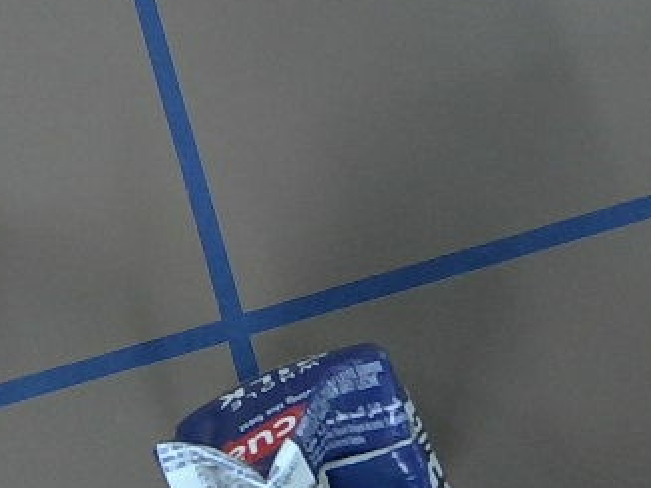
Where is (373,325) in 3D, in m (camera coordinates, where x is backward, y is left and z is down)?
(-0.421, -0.021, 0.036)

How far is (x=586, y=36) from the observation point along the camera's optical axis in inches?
17.45

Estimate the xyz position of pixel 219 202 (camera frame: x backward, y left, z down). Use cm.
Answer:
(-42.8, 4.9, -1.9)

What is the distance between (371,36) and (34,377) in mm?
223

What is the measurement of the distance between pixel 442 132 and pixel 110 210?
0.524 feet

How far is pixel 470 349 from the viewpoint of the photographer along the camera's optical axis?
42.0 cm

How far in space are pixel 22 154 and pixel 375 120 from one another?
0.168 m

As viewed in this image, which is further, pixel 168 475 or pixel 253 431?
pixel 253 431

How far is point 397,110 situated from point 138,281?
0.145 metres

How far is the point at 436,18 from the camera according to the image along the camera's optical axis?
0.444m

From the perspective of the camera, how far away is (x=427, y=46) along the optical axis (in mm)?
442

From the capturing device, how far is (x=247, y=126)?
1.424ft

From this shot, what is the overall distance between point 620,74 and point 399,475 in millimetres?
284

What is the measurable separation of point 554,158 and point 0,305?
263 mm

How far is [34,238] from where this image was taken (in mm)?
424

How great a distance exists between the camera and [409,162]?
0.433 metres

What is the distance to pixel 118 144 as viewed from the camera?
432mm

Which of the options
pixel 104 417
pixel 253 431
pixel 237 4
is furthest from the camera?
pixel 237 4

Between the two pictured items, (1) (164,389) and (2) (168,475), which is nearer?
(2) (168,475)

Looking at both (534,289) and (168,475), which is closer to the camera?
(168,475)

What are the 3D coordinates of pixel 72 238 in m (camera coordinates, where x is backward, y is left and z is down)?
(-0.425, 0.117, -0.003)

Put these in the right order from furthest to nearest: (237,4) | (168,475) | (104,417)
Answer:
1. (237,4)
2. (104,417)
3. (168,475)

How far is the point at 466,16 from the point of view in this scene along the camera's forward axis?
44.4 cm
